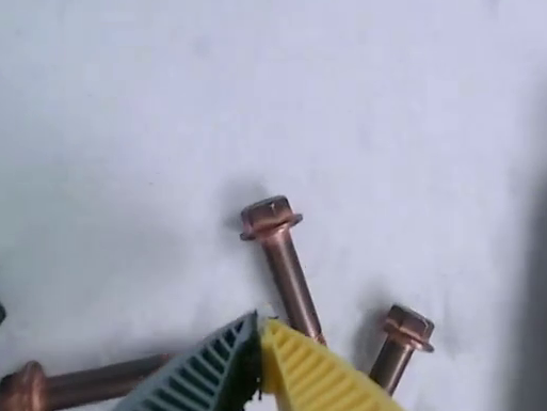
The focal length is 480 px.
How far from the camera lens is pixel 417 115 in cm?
13.8

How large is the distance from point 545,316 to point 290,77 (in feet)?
0.36

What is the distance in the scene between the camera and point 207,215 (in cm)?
13.2

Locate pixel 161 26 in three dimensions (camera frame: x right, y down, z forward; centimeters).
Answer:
(-2.8, -4.5, 12.4)

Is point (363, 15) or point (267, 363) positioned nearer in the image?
point (267, 363)

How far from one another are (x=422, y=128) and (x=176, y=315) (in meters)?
0.09

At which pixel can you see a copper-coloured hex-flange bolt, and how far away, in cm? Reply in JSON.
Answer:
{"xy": [279, 261], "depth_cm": 13.2}

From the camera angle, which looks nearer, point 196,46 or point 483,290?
point 196,46

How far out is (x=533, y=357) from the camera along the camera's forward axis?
0.511 ft

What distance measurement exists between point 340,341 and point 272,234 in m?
0.04

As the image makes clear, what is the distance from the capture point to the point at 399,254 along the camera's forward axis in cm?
14.5

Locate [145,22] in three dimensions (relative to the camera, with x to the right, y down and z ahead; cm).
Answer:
(-3.2, -4.6, 12.3)

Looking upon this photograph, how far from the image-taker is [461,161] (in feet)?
0.47

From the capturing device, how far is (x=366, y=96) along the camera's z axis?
135mm

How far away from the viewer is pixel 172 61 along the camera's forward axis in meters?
0.12

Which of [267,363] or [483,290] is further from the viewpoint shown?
[483,290]

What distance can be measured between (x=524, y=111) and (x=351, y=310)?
0.253 feet

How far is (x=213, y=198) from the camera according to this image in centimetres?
13.2
